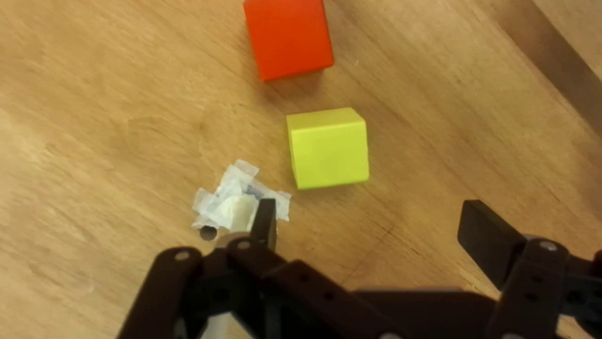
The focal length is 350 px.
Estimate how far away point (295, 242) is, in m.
0.193
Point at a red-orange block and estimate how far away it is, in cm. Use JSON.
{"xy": [289, 38], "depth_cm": 14.2}
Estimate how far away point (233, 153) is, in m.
0.179
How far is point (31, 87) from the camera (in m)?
0.163
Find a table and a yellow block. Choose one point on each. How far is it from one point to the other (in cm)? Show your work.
Table: pixel (138, 138), depth ~ 17.3 cm
Yellow block: pixel (330, 153), depth ~ 15.5 cm
Gap in the image plane ~ 9.5 cm
Depth gap = 17.3 - 15.5 = 1.8 cm
Straight-line distance = sqrt(gap in the image plane**2 + depth gap**2) = sqrt(9.5**2 + 1.8**2) = 9.7 cm
